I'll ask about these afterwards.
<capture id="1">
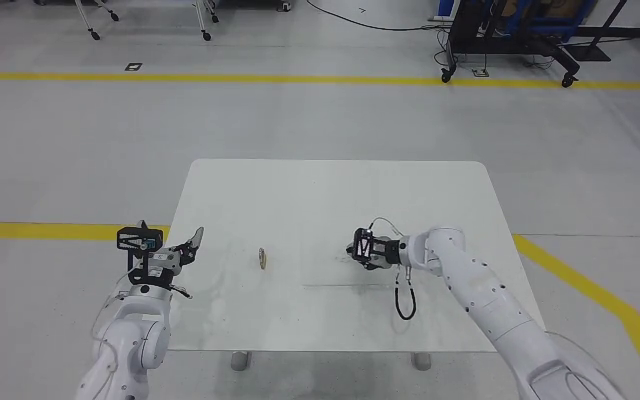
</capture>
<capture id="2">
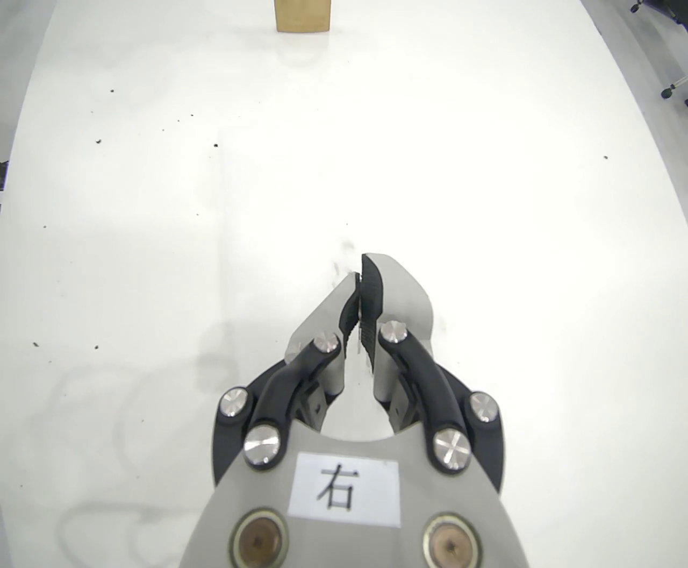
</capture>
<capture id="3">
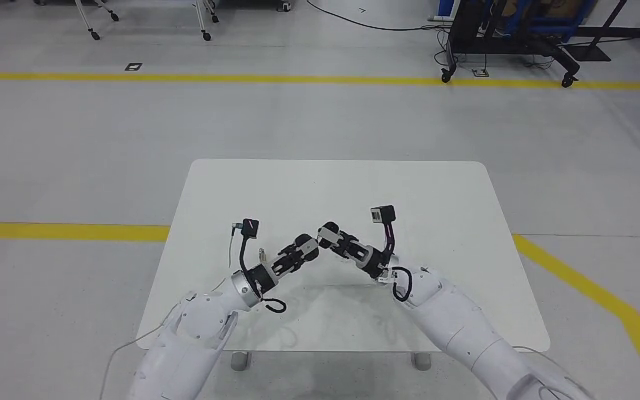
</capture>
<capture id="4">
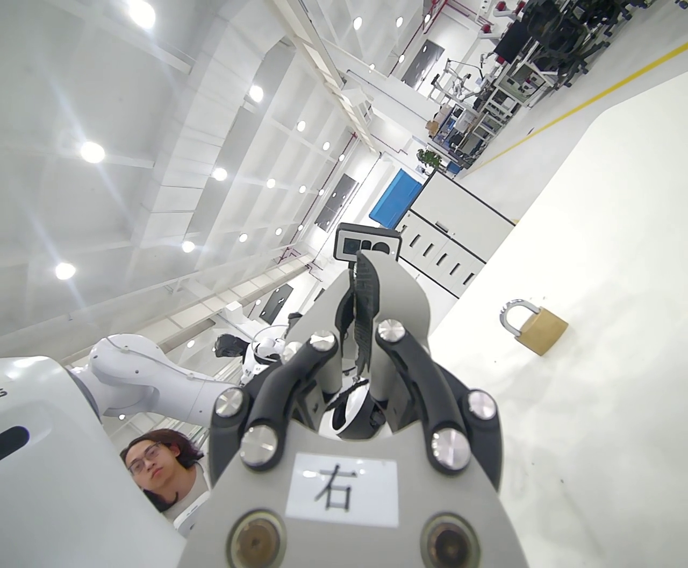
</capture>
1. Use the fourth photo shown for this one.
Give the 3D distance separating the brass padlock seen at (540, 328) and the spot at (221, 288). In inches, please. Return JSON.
{"value_in": 235.8}
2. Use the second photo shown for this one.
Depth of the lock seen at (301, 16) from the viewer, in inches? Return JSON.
{"value_in": 7.6}
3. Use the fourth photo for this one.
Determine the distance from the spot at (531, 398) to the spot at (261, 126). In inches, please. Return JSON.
{"value_in": 187.4}
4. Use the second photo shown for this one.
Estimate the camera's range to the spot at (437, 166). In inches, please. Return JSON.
{"value_in": 7.5}
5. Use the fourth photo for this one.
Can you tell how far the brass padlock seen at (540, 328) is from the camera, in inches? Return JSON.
{"value_in": 10.0}
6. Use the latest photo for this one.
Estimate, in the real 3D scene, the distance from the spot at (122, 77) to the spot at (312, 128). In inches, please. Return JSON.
{"value_in": 135.8}
